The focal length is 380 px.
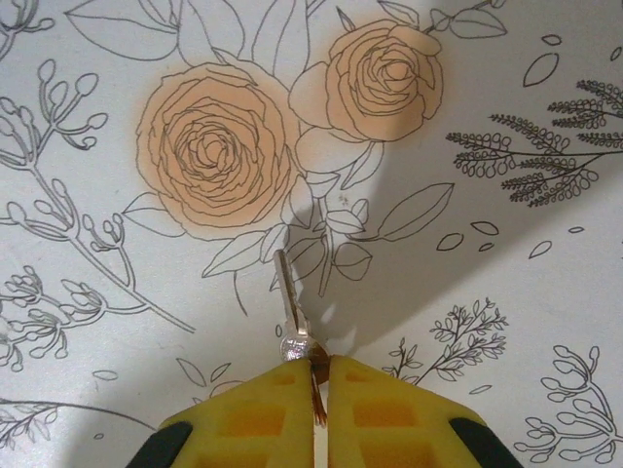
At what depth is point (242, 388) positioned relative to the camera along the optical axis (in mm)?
76

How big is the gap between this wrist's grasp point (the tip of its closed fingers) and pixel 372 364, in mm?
15

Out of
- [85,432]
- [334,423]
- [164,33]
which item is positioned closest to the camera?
[334,423]

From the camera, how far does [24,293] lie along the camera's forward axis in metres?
0.100

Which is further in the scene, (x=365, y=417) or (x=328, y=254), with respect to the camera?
(x=328, y=254)

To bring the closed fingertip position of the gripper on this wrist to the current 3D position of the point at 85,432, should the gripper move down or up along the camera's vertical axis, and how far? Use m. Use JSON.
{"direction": "down", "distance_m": 0.021}

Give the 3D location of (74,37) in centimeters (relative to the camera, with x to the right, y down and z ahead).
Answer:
(-5.5, -4.5, 8.6)

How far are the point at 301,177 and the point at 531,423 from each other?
0.088 metres

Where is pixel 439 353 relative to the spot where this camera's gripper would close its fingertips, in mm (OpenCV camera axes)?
(31, -5, 3)

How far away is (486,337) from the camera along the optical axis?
0.095 metres

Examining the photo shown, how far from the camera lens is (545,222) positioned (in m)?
0.089

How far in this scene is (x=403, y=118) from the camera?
8.6 cm

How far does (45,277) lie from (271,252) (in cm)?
6.0

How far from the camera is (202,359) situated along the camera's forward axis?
10.1cm

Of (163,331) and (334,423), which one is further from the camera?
(163,331)

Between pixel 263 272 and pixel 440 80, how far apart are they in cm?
6.1

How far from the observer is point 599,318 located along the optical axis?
0.092m

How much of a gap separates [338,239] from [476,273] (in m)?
0.035

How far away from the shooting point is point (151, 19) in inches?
3.34

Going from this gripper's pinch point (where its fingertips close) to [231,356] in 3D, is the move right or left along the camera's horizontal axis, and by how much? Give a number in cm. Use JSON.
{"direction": "left", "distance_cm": 2.3}

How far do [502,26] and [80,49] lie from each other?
0.312 feet

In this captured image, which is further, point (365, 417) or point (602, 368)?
point (602, 368)

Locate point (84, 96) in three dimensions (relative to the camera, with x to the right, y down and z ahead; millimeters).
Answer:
(-54, -32, 89)

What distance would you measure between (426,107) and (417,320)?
0.051 meters

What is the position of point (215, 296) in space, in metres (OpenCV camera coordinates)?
(-0.025, 0.016, 0.097)

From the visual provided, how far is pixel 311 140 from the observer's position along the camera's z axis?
3.47 inches

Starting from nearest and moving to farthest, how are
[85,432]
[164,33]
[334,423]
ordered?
[334,423], [164,33], [85,432]
